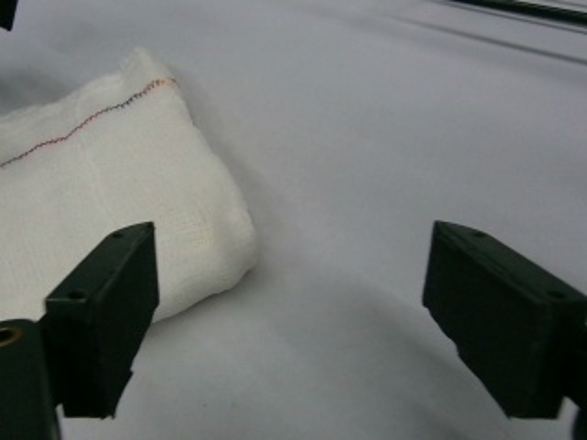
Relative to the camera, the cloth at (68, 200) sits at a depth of 14.9 cm.
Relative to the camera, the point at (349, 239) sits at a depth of 14.5 cm.
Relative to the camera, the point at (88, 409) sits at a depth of 6.4 cm.
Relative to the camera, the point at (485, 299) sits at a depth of 7.8 cm.
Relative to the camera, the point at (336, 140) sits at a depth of 17.1 cm.
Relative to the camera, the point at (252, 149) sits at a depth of 17.4 cm.
